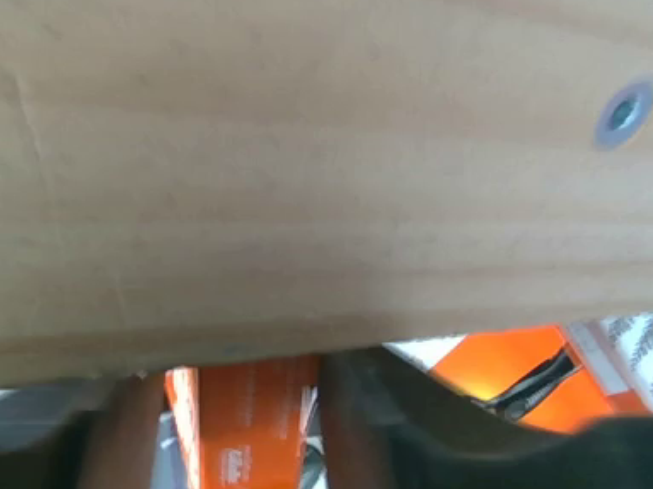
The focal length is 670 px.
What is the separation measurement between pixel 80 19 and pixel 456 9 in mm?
38

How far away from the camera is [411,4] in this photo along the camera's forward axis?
67 mm

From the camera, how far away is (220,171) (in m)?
0.067

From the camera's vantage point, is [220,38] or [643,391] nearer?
[220,38]

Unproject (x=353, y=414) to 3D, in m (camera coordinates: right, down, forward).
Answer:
(0.003, 0.023, 0.092)

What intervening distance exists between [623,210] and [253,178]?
63 mm

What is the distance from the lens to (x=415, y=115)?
0.075 meters

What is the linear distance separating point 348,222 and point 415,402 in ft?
0.078

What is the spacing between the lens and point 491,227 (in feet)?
0.307

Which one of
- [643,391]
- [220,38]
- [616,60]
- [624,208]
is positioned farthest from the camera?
[643,391]

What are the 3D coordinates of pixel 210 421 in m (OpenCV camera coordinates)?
(-0.023, 0.034, 0.130)

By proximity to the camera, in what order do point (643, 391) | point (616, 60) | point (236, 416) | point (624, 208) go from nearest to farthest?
1. point (616, 60)
2. point (624, 208)
3. point (236, 416)
4. point (643, 391)

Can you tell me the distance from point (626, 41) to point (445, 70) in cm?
2.5

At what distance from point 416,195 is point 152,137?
35 mm

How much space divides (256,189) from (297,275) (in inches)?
0.58

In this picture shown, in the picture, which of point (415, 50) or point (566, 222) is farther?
point (566, 222)

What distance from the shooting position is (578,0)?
7.6 centimetres

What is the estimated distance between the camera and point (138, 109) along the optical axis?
59mm

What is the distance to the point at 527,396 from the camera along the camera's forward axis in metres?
0.338

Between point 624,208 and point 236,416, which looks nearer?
point 624,208

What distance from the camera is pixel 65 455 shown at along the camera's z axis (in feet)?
0.208

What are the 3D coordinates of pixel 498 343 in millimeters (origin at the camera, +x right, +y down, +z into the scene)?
(86, 49, 352)

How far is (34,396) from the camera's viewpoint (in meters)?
0.080
